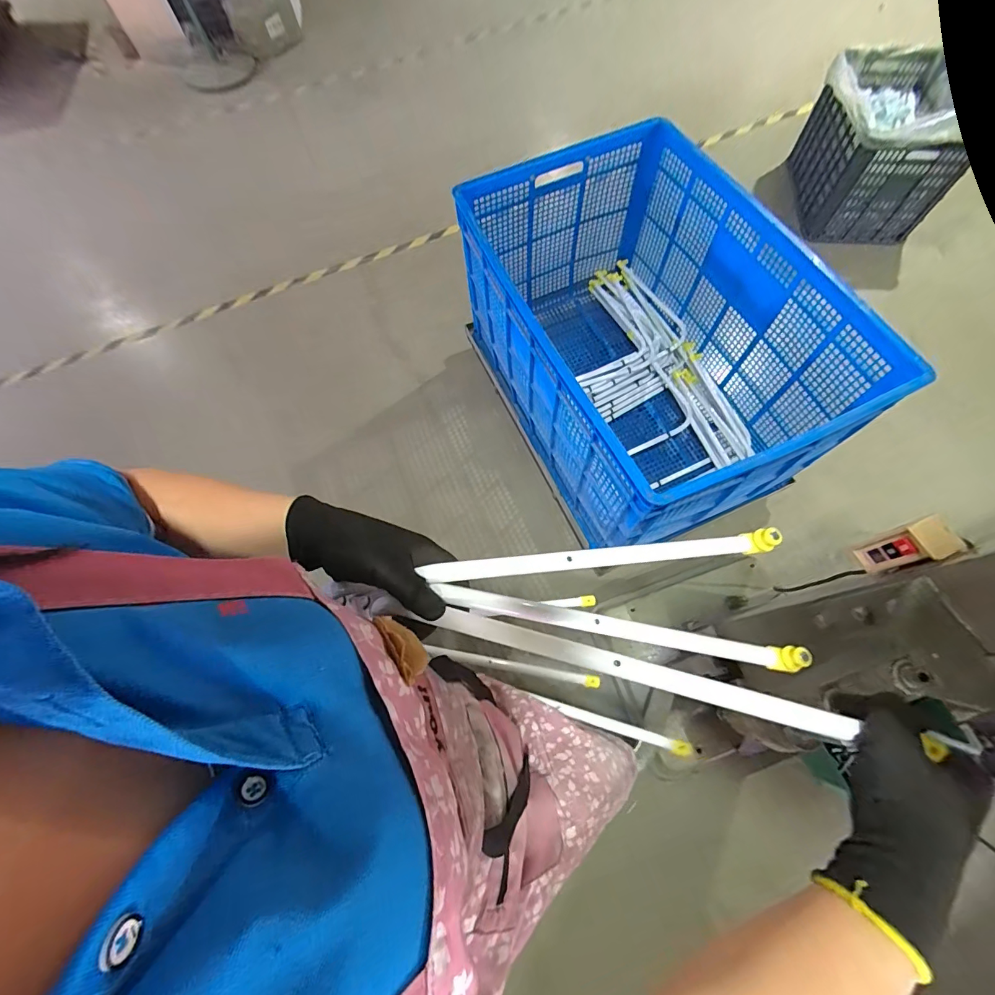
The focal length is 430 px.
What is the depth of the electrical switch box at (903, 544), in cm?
56.2
